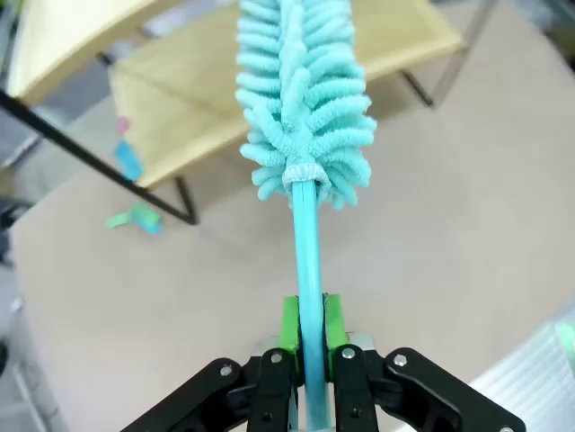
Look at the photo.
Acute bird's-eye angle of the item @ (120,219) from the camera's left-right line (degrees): 12 deg
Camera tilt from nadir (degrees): 14 deg
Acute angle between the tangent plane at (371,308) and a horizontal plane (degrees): 0 deg
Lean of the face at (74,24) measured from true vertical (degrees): 89 deg
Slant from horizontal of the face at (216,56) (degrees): 1 deg
